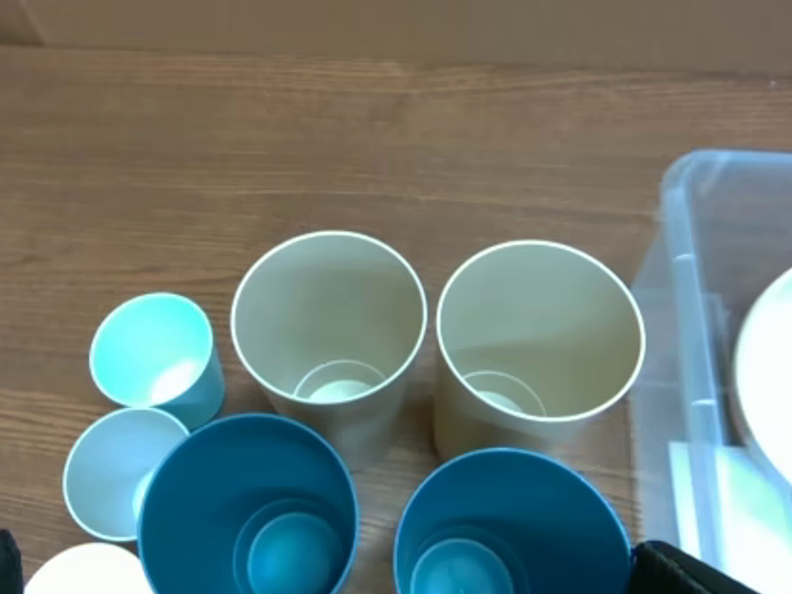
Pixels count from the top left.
[request] If the two vertical halves of the frame changed places, would the part of the container @ (758,207) be found to the left of the centre line?
[reply] Yes.
[request] If the light-blue cup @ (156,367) is the target, which direction of camera turn would worsen the aim, right or left?
[reply] Right.
[request] If a hand at the photo's centre reaches for the light-blue cup, does it go right or left?
[reply] Left.
